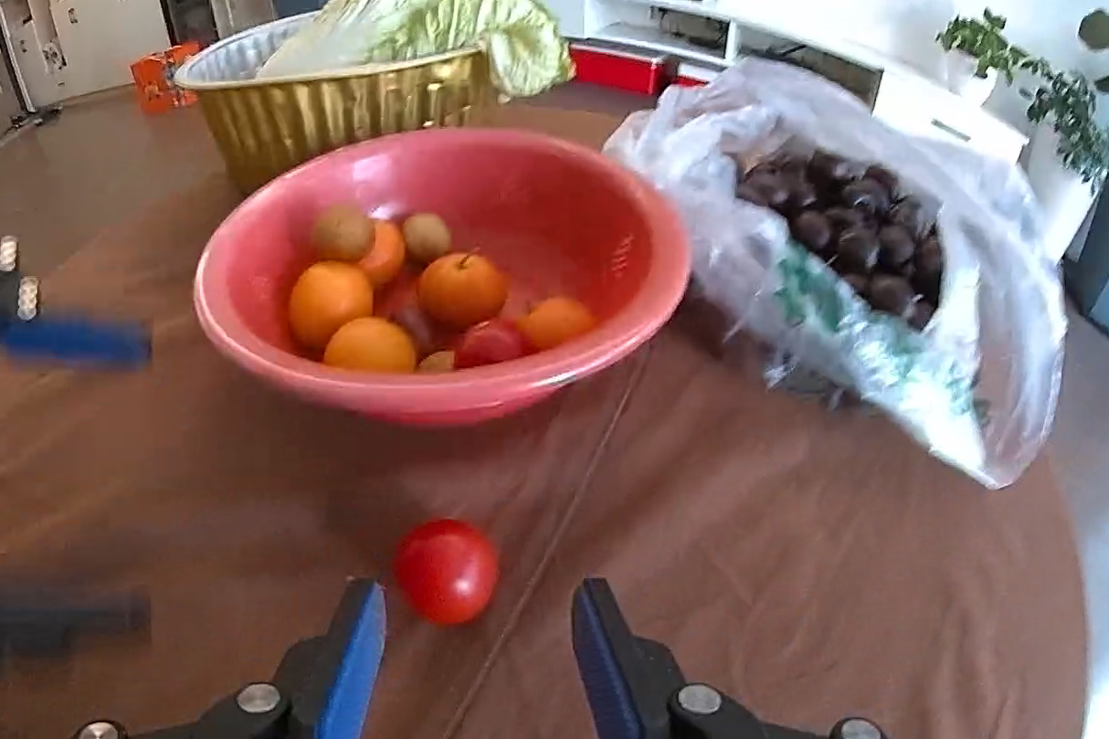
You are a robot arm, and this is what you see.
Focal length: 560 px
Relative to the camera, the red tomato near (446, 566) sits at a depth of 153 mm.
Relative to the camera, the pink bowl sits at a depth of 251 mm.
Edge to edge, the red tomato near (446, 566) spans 29 mm.
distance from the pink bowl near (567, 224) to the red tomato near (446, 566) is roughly 180 mm
